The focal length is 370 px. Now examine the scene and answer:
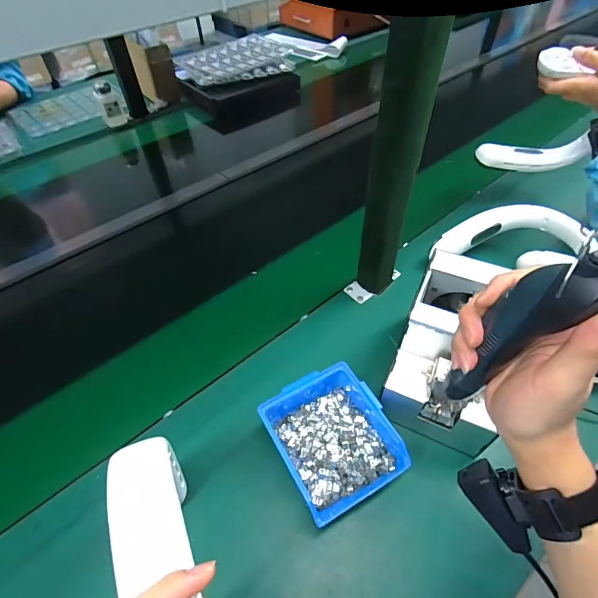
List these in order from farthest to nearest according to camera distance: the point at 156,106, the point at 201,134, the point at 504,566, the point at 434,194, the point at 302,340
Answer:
the point at 201,134 → the point at 156,106 → the point at 434,194 → the point at 302,340 → the point at 504,566

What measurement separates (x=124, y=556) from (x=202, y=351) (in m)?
0.402

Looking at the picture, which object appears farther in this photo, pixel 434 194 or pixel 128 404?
pixel 434 194

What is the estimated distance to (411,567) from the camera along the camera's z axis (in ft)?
1.249

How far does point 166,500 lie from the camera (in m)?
0.247

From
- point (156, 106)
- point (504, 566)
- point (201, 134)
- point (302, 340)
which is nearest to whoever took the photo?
point (504, 566)

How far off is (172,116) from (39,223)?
1.936ft

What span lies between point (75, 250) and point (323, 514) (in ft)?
2.242

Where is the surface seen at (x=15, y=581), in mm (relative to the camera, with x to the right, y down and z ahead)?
(-293, 293, 384)

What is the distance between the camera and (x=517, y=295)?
9.77 inches

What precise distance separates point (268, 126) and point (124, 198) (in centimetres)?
68.5

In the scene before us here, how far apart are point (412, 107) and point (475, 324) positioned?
265 mm

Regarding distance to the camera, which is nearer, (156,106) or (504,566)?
(504,566)

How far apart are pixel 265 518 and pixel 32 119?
133.9 centimetres

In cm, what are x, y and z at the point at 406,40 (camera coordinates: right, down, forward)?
(10.7, -25.8, 37.0)

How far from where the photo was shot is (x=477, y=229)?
62.4 centimetres

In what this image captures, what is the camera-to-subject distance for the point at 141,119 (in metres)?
1.131

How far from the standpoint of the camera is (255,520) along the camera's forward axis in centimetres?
40.9

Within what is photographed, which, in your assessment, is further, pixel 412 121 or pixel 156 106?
pixel 156 106

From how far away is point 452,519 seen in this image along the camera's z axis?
1.330ft

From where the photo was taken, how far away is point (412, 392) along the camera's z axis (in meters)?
0.418

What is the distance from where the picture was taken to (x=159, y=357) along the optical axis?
59.6 centimetres

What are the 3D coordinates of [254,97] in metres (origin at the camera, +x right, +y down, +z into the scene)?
(-0.145, -0.649, 1.195)
